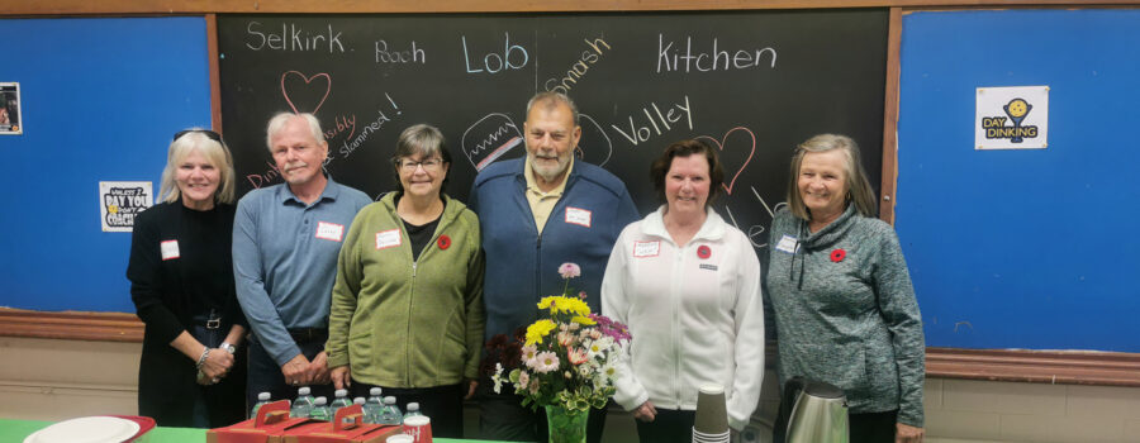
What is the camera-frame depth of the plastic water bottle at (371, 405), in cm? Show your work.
Edge pixels: (379, 387), (367, 422)
Real size across the line of sight ≈ 9.4 cm
Apparent size = sqrt((379 - 367)^2 + (422 - 387)^2) = 37 px
Focal length ≈ 630 px
Depth = focal length * real size / apparent size = 630 * 9.4 / 37 = 160.1 cm
